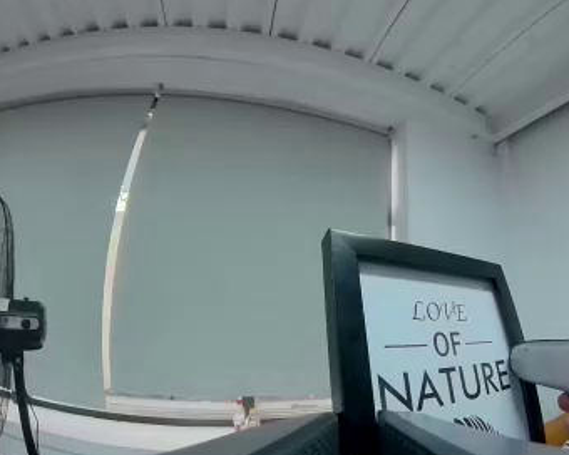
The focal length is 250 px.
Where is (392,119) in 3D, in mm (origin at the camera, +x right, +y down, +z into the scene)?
(919, -1030, 2169)

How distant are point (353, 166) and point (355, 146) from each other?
0.21m

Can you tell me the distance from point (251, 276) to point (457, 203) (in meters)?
1.79

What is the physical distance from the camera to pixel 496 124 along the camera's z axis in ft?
6.74

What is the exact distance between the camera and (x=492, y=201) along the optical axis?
1.94m

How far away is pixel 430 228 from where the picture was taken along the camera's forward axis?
5.778ft

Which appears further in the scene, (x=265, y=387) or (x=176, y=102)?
(x=176, y=102)

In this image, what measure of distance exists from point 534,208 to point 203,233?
9.238ft

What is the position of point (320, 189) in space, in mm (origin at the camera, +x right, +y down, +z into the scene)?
(272, -299, 2015)

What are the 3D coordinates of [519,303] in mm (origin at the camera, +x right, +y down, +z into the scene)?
(2101, 600, 1571)

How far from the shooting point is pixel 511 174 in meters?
1.94

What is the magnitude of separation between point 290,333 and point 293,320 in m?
0.10

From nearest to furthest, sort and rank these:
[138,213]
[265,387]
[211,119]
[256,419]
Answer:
1. [256,419]
2. [265,387]
3. [138,213]
4. [211,119]

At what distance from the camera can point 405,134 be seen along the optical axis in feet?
6.63

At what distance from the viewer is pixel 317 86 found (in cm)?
204.9

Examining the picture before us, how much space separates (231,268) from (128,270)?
2.403 feet

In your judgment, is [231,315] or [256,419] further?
[231,315]

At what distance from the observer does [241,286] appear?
1754 mm

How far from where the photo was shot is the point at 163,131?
204.2cm

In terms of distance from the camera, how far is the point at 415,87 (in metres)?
2.03

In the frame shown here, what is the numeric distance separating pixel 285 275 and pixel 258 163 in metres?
0.88

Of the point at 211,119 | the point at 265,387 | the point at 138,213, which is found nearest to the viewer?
the point at 265,387
